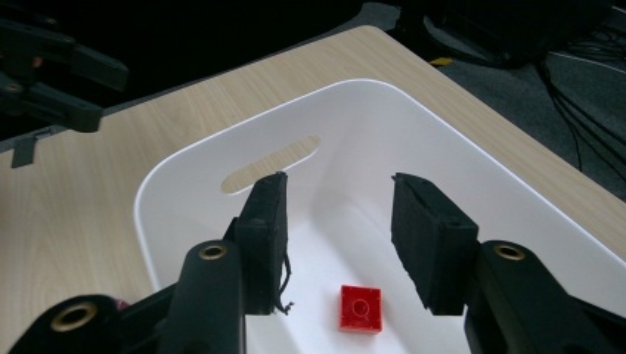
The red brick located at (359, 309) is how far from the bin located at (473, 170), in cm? approximately 13.8 cm
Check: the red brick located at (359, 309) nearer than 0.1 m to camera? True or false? false
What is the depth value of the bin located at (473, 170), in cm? approximately 19.4 cm
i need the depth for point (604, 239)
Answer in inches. approximately 12.4 in
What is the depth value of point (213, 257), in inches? approximately 2.6 in
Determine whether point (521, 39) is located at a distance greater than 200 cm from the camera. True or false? false
